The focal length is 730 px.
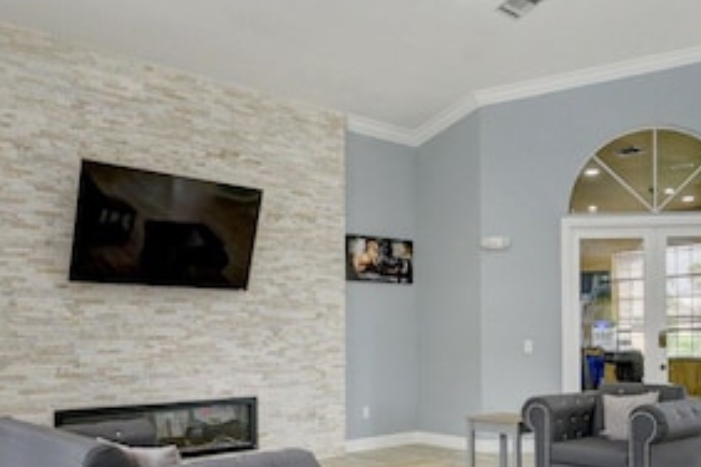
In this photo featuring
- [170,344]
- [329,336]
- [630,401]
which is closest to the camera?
[630,401]

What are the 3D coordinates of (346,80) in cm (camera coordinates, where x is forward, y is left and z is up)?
(696, 2, 141)

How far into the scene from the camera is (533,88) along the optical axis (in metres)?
7.34

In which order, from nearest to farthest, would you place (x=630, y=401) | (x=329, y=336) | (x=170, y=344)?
1. (x=630, y=401)
2. (x=170, y=344)
3. (x=329, y=336)

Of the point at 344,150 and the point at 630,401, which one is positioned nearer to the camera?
the point at 630,401

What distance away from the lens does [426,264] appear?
8.05m

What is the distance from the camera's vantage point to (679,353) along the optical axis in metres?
6.84

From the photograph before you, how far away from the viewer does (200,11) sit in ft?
18.4

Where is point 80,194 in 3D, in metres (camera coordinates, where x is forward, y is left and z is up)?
(5.52, 1.99, 0.27)

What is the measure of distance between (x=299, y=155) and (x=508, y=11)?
233 cm

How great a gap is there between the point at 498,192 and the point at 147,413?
397cm

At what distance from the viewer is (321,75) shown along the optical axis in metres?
6.80

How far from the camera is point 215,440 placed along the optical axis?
20.7 feet

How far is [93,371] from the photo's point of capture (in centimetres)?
565

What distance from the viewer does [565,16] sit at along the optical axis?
623 centimetres

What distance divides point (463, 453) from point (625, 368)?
179 centimetres

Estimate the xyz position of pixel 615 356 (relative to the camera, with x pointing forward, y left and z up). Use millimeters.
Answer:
(7062, -2616, -1223)

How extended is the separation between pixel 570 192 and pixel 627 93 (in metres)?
1.07

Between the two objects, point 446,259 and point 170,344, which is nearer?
point 170,344

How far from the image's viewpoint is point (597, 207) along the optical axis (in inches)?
281

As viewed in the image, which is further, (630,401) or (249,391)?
(249,391)

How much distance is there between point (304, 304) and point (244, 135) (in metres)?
1.68

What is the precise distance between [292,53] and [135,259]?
217 cm
